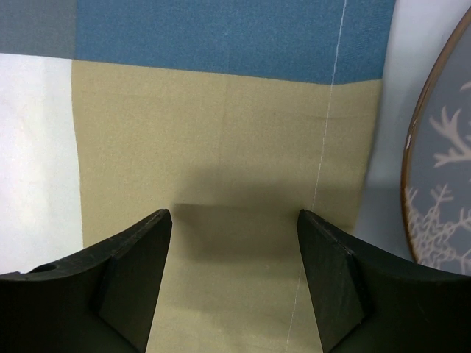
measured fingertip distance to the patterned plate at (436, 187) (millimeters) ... 91
